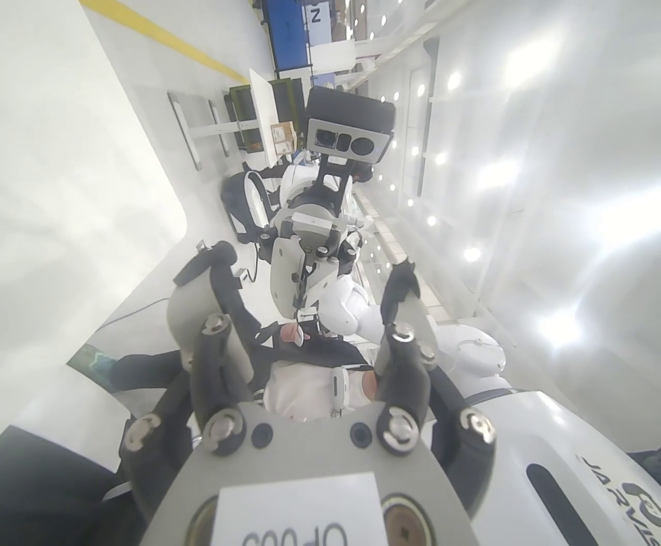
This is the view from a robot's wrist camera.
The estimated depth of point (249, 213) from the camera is 2.18 m.
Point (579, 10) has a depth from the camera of 2.49 m.
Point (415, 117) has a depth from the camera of 5.24 m.
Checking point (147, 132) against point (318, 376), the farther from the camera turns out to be point (147, 132).
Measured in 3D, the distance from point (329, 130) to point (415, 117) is 6.49 m.
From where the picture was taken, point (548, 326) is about 3.21 m away.
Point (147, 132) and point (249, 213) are 0.93 m apart.
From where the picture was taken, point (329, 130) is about 0.17 m away.
